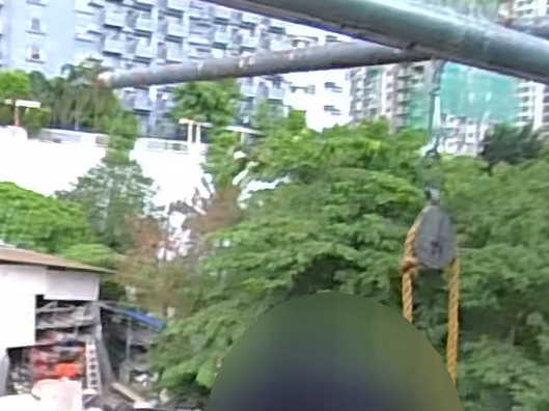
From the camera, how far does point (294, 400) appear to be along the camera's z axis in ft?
2.090

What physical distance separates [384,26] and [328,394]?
1.134 feet

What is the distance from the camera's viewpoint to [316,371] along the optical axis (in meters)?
0.638

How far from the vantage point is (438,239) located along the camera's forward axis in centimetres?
111.5

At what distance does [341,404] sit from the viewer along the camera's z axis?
2.047 feet

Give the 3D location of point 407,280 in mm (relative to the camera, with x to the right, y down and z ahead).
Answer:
(203, 117, 1105)

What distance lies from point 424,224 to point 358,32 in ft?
1.631

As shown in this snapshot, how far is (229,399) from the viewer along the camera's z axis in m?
0.640

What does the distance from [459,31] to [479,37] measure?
2.4 centimetres

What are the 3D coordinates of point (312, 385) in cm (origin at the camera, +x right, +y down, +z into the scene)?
(3.4, 16.2, 63.5)

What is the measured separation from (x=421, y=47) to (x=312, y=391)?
355 millimetres

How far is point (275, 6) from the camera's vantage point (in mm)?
610

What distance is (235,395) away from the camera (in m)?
0.640

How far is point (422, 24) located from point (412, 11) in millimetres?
19

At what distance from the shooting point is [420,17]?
0.688 meters

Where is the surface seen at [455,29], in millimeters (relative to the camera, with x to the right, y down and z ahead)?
(175, -172, 717)

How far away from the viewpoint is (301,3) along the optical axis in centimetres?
60.9
